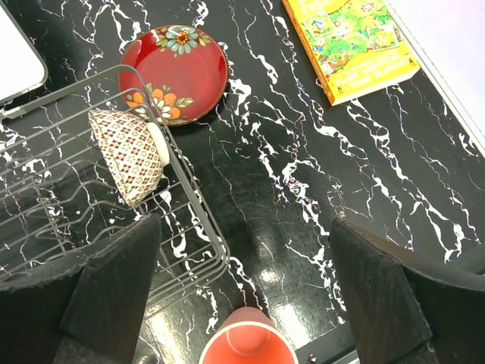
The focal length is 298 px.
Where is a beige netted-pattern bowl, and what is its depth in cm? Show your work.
Position in the image: (129, 151)
Opposite edges: (117, 110), (152, 190)
Apparent size = √((152 − 117)² + (190 − 110)²) = 87 px
Physical size ≈ 9.1 cm
Distance = focal length × physical size ÷ apparent size = 298 × 9.1 ÷ 87 = 31.2 cm
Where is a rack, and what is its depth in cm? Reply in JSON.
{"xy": [224, 257], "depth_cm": 38.7}
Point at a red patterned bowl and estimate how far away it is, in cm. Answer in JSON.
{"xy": [178, 72], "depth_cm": 43.3}
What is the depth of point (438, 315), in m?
0.064
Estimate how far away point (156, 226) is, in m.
0.145
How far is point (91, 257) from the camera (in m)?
0.091
